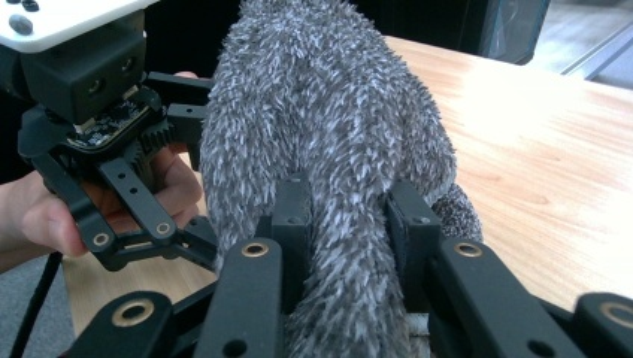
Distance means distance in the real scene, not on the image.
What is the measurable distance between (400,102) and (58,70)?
0.133 metres

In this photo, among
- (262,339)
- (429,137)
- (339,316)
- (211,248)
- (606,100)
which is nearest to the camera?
(262,339)

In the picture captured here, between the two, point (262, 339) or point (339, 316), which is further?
point (339, 316)

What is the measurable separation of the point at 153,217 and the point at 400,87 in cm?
10.7

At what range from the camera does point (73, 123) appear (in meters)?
0.139

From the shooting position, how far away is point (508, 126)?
0.359 metres

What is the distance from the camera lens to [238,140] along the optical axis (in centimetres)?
9.3

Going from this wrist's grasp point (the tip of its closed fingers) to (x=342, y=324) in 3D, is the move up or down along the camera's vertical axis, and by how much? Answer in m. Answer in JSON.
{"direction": "down", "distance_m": 0.023}

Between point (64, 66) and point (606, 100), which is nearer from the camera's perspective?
point (64, 66)

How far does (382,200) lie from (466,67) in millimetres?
475

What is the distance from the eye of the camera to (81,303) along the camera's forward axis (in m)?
0.251

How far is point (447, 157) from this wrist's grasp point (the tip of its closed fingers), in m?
0.043

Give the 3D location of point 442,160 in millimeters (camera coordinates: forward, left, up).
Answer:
(117, -46, 7)

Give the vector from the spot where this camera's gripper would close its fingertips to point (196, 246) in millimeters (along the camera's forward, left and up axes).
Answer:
(19, 57, -21)

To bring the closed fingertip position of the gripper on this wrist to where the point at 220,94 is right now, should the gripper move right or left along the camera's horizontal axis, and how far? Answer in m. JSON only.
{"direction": "left", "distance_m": 0.040}

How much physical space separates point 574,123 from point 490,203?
169 mm

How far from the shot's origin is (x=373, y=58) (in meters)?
0.112

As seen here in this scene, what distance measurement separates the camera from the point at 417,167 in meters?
0.105

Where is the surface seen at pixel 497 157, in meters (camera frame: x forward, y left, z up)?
(0.321, -0.181, 0.021)

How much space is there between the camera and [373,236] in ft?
0.255

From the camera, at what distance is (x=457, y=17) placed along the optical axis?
125.4 cm

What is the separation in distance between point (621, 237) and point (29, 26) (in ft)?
1.191

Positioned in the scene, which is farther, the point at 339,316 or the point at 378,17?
the point at 378,17

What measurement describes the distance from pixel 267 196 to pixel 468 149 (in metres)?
0.301

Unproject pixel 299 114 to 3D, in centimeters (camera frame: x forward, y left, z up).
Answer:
(9.8, 0.5, 1.9)

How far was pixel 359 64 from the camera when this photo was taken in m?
0.106

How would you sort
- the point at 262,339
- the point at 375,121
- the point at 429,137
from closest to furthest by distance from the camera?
the point at 262,339 → the point at 375,121 → the point at 429,137
